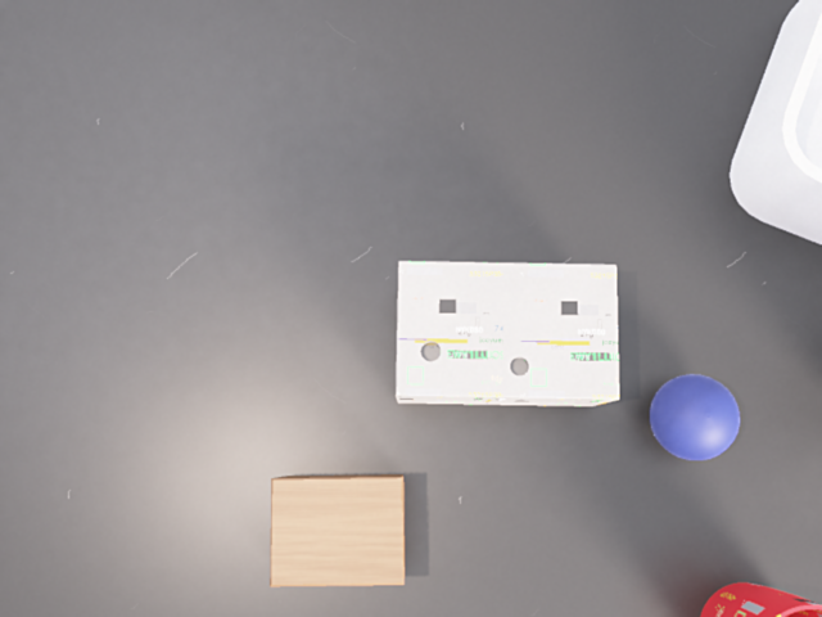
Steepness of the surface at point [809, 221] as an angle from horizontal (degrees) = 90
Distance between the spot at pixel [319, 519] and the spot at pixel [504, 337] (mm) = 113
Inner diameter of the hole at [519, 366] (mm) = 8
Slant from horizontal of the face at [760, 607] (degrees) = 90
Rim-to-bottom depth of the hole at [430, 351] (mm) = 6
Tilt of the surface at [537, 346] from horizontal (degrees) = 0
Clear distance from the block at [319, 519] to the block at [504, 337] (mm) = 34
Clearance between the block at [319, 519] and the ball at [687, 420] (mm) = 118
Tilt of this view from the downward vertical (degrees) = 9
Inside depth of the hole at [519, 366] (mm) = 6
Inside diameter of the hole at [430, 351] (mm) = 9
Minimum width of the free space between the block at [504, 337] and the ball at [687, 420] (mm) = 24
